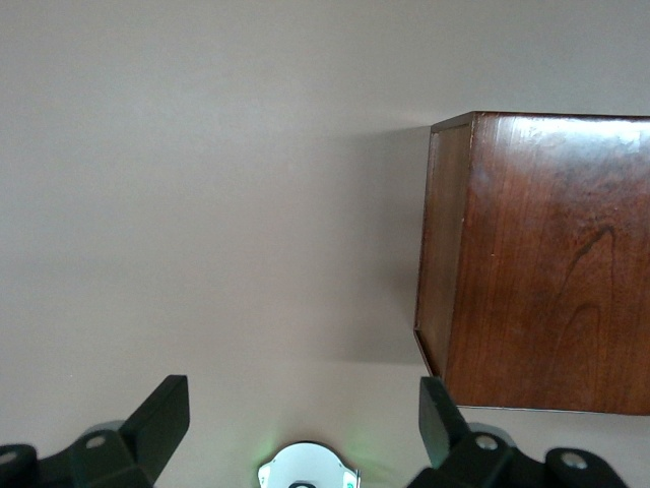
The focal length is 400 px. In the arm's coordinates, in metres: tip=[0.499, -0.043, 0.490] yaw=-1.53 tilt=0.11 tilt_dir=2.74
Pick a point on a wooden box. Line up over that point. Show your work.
Wooden box: pixel (533, 314)
Spot straight below the gripper: (336, 228)
Gap right in the picture ≈ 0.229 m
Gap up in the picture ≈ -0.071 m
Picture right, in the arm's axes = (cos(yaw), sin(yaw)) = (cos(-1.53), sin(-1.53)) = (0.041, -0.999)
Picture up, in the arm's axes = (-sin(yaw), cos(yaw)) = (0.999, 0.041)
Move = gap right × picture right + gap up × picture up = 0.229 × (0.041, -0.999) + (-0.071) × (0.999, 0.041) = (-0.062, -0.232) m
Target = tip + move = (0.499, -0.043) + (-0.062, -0.232) = (0.437, -0.275) m
Distance to move = √((-0.062)² + (-0.232)²) = 0.240 m
Lined up to begin with (within 0.02 m)? 0.240 ≥ 0.02, so no
